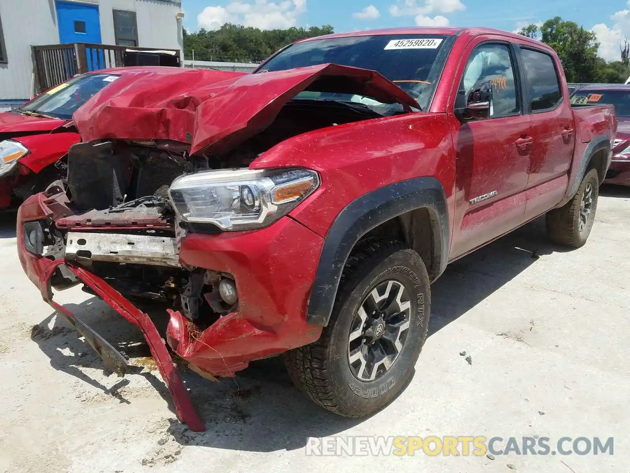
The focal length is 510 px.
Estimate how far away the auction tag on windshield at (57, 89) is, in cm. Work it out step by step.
Opposite edges: (47, 93), (67, 83)
True size ≈ 30.1 cm
Size in the image = √((67 − 47)² + (93 − 83)²) = 22 px
Depth = focal length × true size ÷ size in the image = 510 × 30.1 ÷ 22 = 697.8 cm
